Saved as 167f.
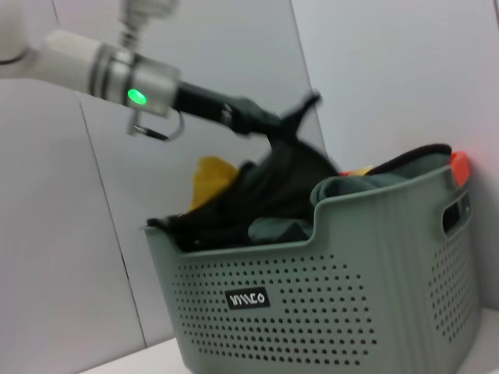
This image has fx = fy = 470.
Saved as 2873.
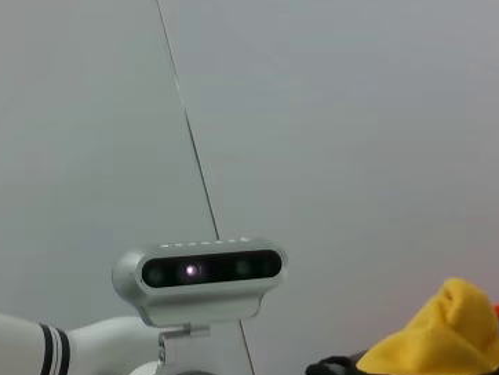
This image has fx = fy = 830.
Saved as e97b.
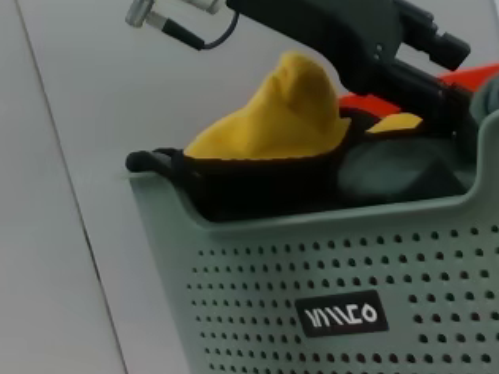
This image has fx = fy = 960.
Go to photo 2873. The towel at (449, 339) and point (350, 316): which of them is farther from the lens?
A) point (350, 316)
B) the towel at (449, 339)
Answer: A) point (350, 316)
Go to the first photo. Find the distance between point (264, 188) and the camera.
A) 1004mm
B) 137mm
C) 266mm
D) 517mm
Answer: D) 517mm
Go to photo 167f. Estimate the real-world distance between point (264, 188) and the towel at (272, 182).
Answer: 11mm
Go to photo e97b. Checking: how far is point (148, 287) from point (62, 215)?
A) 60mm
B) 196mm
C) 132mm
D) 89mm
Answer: D) 89mm
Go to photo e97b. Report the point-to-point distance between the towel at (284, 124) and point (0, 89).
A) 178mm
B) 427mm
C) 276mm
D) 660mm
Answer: C) 276mm
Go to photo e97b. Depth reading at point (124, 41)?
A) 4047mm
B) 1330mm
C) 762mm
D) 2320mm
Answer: C) 762mm
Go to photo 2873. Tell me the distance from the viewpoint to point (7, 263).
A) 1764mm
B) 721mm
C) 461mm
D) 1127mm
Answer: B) 721mm
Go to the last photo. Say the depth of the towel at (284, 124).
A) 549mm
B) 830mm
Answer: A) 549mm
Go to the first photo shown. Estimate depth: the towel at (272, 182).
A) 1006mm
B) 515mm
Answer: B) 515mm
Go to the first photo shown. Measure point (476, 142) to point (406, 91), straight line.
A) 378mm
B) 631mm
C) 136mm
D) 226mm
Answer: C) 136mm
